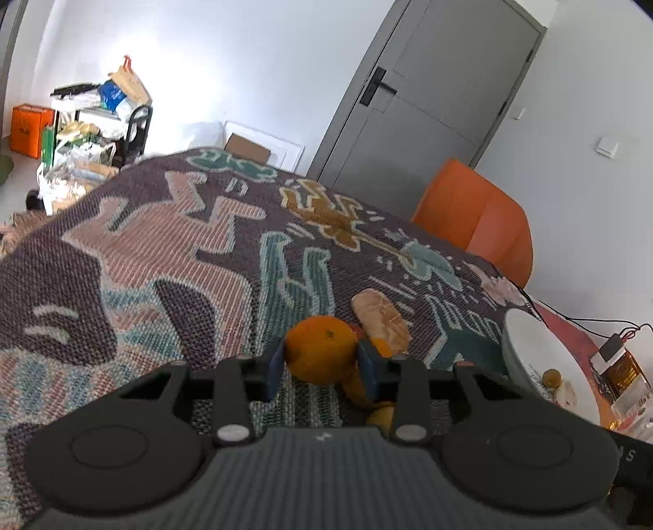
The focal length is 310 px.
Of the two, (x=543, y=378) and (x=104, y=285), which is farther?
(x=543, y=378)

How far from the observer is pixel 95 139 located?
1.15 metres

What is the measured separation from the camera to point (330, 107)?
1.44 metres

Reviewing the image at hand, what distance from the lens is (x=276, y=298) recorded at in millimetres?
225

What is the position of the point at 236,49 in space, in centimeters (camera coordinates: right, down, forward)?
(-45.4, -117.2, 122.9)

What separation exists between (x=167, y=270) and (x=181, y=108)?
5.424 feet

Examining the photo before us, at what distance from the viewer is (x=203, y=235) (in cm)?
25.0

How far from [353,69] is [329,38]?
21.2 centimetres

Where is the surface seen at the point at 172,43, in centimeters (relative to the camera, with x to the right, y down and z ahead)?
(-83.2, -126.9, 115.7)

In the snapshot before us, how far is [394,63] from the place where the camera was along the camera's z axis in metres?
1.29

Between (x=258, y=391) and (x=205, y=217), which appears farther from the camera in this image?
(x=205, y=217)

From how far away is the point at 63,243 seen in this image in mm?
161

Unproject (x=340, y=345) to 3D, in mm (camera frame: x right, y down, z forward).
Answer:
(9, 34, 139)

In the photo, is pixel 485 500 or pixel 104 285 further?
pixel 104 285

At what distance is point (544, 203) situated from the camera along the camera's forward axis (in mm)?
1047

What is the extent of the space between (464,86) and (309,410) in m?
1.82

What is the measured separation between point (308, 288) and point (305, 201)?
0.18 m

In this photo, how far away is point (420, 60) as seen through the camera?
127.1 centimetres

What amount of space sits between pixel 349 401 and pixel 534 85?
191.9 cm

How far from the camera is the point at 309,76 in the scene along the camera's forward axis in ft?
4.40

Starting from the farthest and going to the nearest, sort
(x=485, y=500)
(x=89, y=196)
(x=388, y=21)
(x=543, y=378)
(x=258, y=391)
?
(x=388, y=21)
(x=543, y=378)
(x=89, y=196)
(x=258, y=391)
(x=485, y=500)

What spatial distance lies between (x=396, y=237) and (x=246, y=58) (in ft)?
4.74

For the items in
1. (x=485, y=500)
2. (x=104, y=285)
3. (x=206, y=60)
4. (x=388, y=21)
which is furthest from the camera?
(x=206, y=60)
